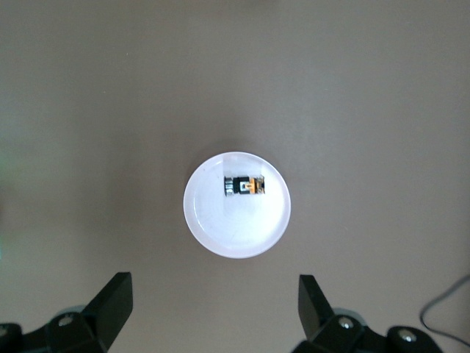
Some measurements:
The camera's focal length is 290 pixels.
Is the white plate's width under 390 mm? Return a boolean.
Answer: True
Along the viewing direction, how far away is the white plate (mm)?
Answer: 507
